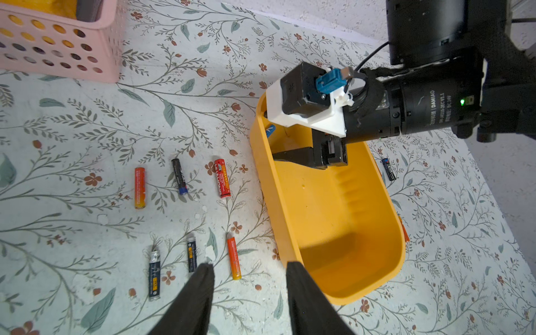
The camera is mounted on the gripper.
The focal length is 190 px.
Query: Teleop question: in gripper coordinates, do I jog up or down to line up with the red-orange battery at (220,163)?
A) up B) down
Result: B)
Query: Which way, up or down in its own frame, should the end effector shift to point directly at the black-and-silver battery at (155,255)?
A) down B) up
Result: A)
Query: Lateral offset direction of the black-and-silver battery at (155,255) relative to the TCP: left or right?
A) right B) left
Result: B)
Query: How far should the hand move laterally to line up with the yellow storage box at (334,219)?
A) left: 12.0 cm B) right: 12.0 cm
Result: B)
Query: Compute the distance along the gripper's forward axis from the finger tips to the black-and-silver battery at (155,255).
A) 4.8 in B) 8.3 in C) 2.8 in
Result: C)
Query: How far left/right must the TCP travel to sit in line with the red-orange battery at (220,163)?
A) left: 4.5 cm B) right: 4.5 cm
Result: A)
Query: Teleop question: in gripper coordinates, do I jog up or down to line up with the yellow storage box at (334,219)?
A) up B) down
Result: B)
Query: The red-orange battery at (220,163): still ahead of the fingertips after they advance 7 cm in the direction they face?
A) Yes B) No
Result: A)
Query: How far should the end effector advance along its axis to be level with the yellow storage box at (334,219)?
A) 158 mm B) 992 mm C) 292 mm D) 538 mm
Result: A)
